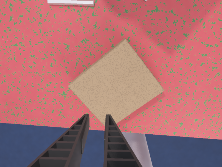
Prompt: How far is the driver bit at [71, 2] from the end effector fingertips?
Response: 0.133 m.

